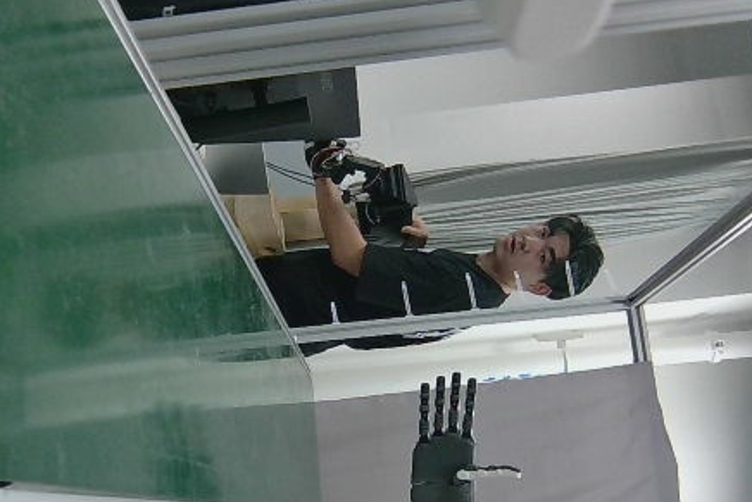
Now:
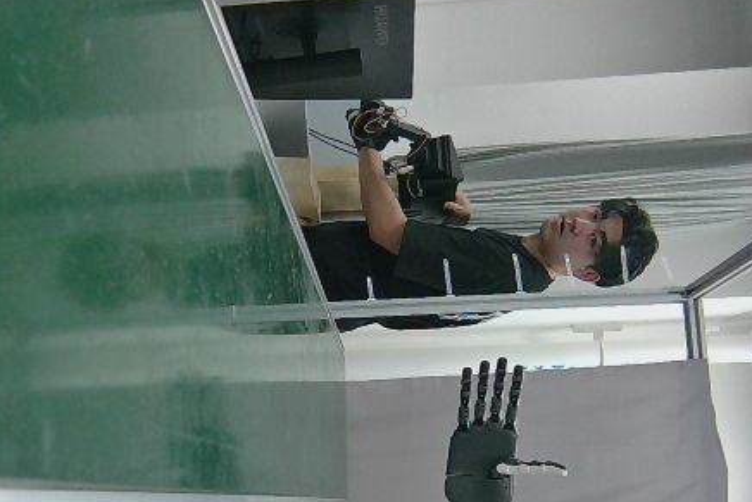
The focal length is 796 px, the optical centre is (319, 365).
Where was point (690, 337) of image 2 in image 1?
[635, 342]
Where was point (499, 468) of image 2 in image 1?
[459, 475]
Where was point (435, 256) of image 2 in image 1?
[394, 279]
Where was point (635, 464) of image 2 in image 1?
[591, 464]
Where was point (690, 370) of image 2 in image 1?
[636, 372]
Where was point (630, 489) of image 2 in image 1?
[587, 487]
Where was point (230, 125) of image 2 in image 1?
[187, 196]
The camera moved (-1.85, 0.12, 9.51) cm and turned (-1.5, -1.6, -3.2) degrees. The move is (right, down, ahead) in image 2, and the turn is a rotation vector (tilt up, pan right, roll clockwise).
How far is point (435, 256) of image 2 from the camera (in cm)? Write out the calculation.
Match in image 1: (394, 279)
Lens distortion: small
Without the rotation = (394, 279) rotated by (1.5, 1.6, 3.2) degrees = (422, 263)
Disparity in x = 422 − 435 = -13 px
Pixels from centre = 422 − 319 = 103 px
Depth = (focal length × move right − pixels from centre × move ahead) ÷ disparity = (796 × (-1.85) − 103 × 9.51) ÷ (-13) = (-1472.6 − 979.53) ÷ (-13) = -2452.13 ÷ (-13) = 188.6 cm
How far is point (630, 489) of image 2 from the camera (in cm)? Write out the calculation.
Match in image 1: (587, 487)
Lens distortion: small
Without the rotation = (587, 487) rotated by (1.5, 1.6, 3.2) degrees = (604, 482)
Disparity in x = 604 − 630 = -26 px
Pixels from centre = 604 − 319 = 285 px
Depth = (focal length × move right − pixels from centre × move ahead) ÷ disparity = (796 × (-1.85) − 285 × 9.51) ÷ (-26) = (-1472.6 − 2710.35) ÷ (-26) = -4182.95 ÷ (-26) = 160.9 cm
